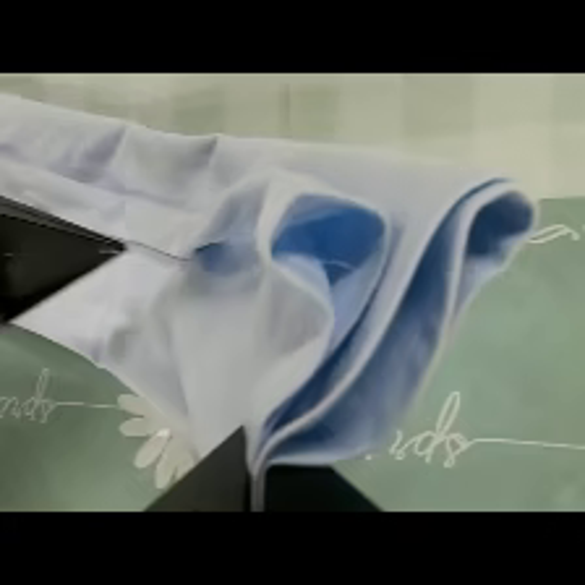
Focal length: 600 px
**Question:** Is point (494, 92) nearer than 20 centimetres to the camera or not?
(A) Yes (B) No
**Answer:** (B) No

